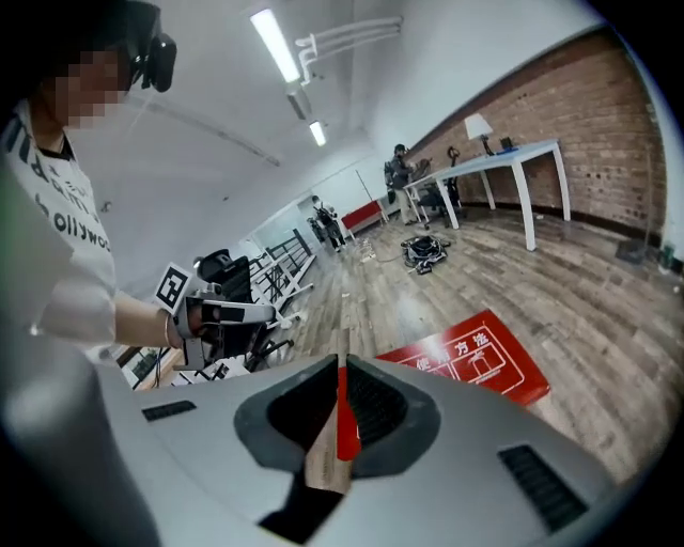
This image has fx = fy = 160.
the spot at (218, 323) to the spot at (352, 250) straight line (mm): 3612
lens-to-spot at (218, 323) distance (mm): 177
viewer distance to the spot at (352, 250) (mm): 3703
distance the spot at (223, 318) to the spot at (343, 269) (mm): 2657
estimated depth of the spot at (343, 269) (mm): 2823
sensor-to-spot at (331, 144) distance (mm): 4255
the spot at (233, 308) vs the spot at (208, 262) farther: spot at (208, 262)
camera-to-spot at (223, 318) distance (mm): 179
